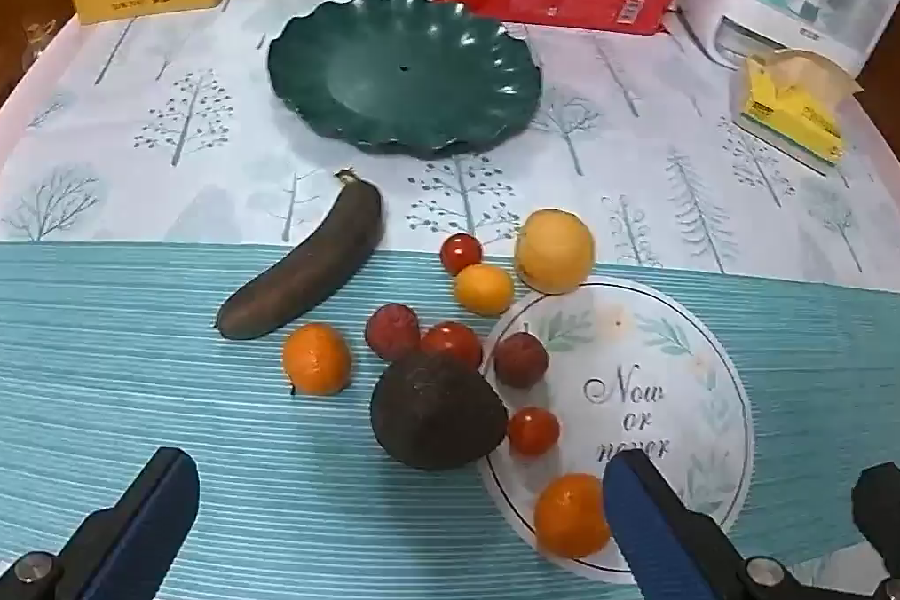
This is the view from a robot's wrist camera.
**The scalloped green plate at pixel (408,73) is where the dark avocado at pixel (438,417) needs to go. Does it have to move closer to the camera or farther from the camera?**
farther

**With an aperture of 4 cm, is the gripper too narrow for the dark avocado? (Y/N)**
Y

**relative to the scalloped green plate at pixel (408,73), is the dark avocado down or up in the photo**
down

